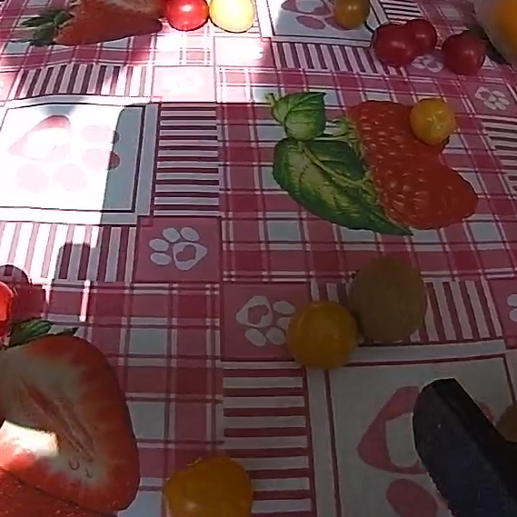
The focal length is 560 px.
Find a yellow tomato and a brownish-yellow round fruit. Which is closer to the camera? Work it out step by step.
Yellow tomato: at (209, 498), depth ≈ 12.4 cm
Brownish-yellow round fruit: at (386, 293), depth ≈ 15.7 cm
Comparison: 12.4 < 15.7
Closer: yellow tomato
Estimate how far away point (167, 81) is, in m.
0.254
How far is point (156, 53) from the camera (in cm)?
26.9
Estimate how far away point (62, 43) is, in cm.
27.6
